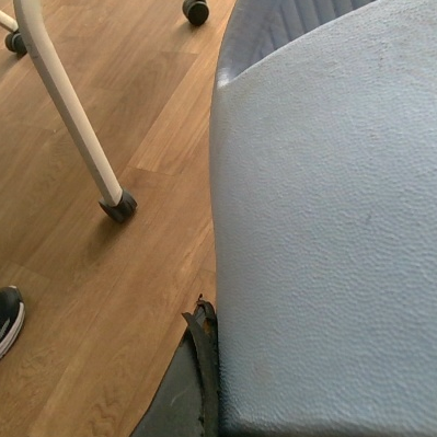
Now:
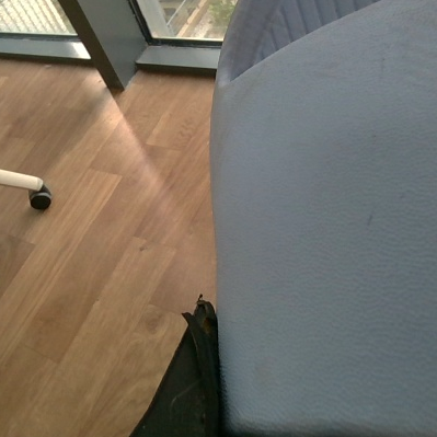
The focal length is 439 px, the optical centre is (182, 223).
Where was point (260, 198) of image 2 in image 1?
moved
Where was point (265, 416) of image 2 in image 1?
on the gripper
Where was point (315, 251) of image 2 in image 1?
moved
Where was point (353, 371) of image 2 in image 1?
moved
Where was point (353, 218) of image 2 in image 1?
moved
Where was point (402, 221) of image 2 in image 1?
moved
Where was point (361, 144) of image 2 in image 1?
moved
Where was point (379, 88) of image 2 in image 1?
moved
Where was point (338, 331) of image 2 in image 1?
moved
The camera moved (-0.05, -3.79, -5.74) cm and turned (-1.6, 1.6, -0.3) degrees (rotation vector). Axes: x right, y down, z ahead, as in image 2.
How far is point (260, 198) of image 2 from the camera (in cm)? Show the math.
Same point in image 1: it moved, so can't triangulate
Depth by eye ≈ 7.3 cm
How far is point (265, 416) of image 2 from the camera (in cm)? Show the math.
Same point in image 1: it moves with the camera, so can't triangulate
Depth by eye ≈ 6.3 cm
